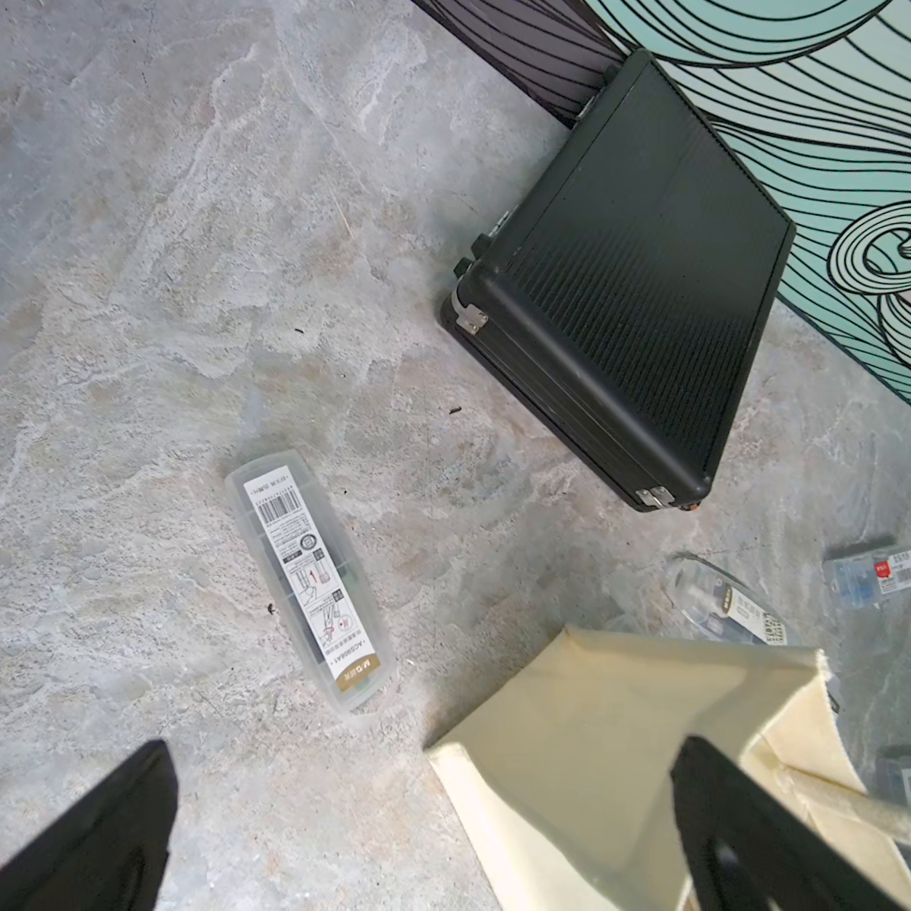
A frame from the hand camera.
Seen from the wrist camera, the bag at column 613, row 733 is offset from the fingertips by 8.6 cm right.
Along the gripper's pointing direction, the bag at column 613, row 733 lies ahead of the fingertips by 9.3 cm.
